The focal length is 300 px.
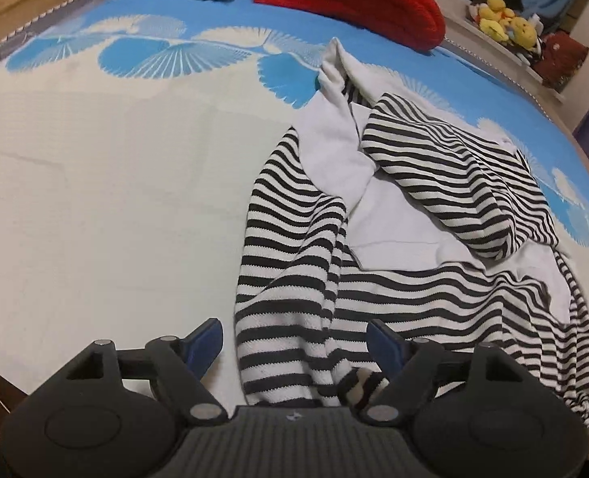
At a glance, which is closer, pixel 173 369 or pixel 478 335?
pixel 173 369

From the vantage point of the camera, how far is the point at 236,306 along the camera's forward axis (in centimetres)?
20.8

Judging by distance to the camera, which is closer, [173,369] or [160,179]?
[173,369]

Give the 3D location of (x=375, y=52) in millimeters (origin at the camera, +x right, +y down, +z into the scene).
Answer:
(193, -455, 608)

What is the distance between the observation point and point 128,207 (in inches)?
9.25

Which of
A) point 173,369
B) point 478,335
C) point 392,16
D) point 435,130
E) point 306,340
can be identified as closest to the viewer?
point 173,369

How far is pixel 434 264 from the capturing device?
0.27 meters

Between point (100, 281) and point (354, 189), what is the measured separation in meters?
0.25

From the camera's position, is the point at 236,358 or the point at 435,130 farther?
the point at 435,130

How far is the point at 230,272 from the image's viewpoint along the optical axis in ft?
0.75

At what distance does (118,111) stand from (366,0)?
29.28 inches

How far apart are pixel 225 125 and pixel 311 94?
0.500ft

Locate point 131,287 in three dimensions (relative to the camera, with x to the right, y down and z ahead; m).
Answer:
(-0.123, 0.036, 0.201)

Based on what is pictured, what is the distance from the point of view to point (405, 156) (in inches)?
12.45

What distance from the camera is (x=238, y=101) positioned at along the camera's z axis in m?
0.35

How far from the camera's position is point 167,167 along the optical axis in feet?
0.88

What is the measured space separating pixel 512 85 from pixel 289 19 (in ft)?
3.63

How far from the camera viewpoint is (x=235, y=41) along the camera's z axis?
464 mm

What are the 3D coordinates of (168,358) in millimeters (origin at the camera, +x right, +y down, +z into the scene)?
(-39, 36, 81)

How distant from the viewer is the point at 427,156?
1.033ft

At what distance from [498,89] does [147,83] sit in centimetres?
115.5

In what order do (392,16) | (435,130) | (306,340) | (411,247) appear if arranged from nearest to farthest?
(306,340)
(411,247)
(435,130)
(392,16)

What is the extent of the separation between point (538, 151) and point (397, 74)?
47.7 cm
